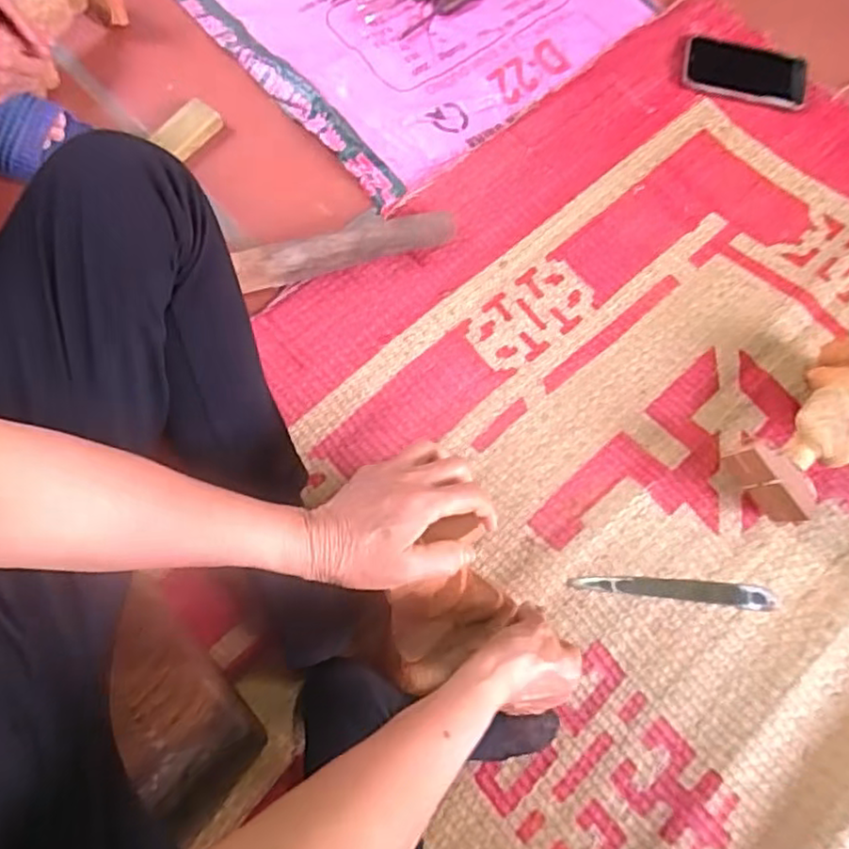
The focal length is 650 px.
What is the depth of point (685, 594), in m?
0.621
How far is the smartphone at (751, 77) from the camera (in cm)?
77.5
